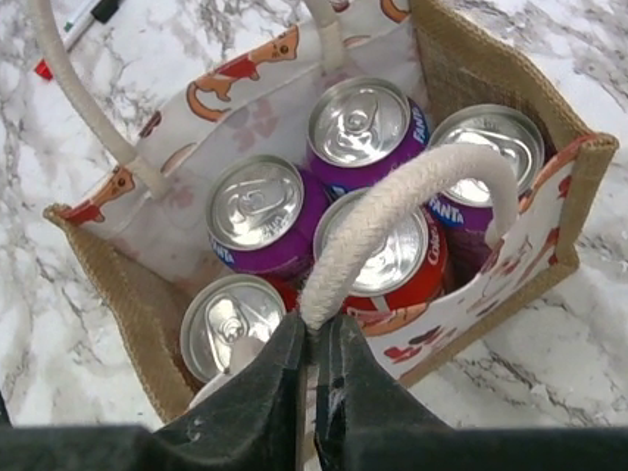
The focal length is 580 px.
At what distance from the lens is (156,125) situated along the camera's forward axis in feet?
0.945

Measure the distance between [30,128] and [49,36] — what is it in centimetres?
33.8

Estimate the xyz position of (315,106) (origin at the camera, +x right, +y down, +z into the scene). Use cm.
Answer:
(0.1, -6.7, 30.5)

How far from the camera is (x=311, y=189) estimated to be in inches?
11.52

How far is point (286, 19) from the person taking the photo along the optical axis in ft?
1.625

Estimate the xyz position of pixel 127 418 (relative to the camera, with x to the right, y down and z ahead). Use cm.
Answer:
(-12.7, 12.5, 39.7)

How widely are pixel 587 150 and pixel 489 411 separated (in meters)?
0.176

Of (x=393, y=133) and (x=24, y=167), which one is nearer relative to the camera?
(x=393, y=133)

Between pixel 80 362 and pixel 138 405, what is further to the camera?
pixel 80 362

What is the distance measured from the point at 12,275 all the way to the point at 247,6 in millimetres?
300

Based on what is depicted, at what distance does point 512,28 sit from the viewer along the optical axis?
42.4 centimetres

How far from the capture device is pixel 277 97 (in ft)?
1.017

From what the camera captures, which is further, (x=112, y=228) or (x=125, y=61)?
(x=125, y=61)

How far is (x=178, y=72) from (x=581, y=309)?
37.4cm

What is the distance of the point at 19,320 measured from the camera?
458 mm

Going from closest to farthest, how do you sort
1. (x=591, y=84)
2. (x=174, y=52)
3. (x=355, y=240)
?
1. (x=355, y=240)
2. (x=591, y=84)
3. (x=174, y=52)

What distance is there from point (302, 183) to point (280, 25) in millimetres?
258

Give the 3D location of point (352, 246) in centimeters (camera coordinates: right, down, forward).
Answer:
(0.9, 0.3, 13.1)

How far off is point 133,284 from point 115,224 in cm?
3.2

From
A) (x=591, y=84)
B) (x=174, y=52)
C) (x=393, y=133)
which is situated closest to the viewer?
(x=393, y=133)

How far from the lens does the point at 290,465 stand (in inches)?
3.53

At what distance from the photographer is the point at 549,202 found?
0.799 feet

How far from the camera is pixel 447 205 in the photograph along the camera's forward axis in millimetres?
267
